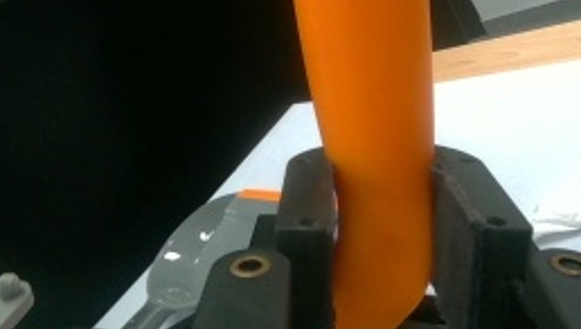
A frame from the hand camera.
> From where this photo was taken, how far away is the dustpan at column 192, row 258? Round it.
around 0.48m
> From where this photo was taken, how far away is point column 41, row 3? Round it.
around 0.64m
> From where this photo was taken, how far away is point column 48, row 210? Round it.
around 0.63m
